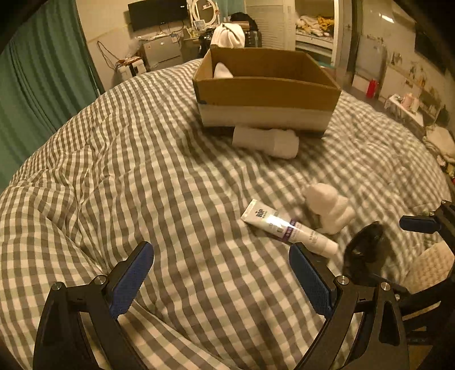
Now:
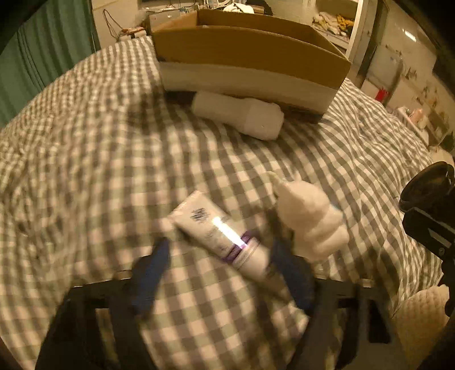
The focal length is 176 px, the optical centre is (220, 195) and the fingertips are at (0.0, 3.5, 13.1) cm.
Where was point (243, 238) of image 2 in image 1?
[291, 223]
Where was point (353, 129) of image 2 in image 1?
[349, 136]
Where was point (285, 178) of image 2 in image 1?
[307, 183]
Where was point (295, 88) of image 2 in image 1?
[303, 117]
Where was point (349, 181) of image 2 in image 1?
[350, 178]
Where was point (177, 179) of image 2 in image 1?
[240, 193]
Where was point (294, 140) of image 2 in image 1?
[307, 155]
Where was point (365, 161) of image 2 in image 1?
[361, 160]
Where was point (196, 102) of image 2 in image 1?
[234, 136]
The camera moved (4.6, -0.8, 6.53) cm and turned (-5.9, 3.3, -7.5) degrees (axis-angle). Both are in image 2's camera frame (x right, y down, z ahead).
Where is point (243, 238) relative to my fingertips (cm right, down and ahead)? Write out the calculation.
In image 1: (291, 223)
Lens distortion: too large to triangulate
Depth ≈ 11.4 cm
Right of the camera = (x - centre x) · depth / focal length = (243 - 220) · 11.4 / 176 = 1.5 cm
Down from the camera = (y - centre y) · depth / focal length = (238 - 195) · 11.4 / 176 = 2.8 cm
Offset = (right, down, depth) - fingertips = (1.5, 2.8, 11.4) - (0.0, 3.5, 13.1) = (1.5, -0.7, -1.7) cm
Would closing now pinch that exact spot? maybe
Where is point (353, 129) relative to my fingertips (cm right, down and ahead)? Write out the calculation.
In image 1: (349, 136)
Lens distortion: too large to triangulate
Depth ≈ 20.8 cm
Right of the camera ≈ 21.5 cm
Down from the camera ≈ -10.6 cm
Offset = (right, down, depth) - fingertips = (21.5, -10.6, 20.8) - (0.0, 3.5, 13.1) = (21.5, -14.1, 7.7) cm
Would closing now pinch that exact spot? no
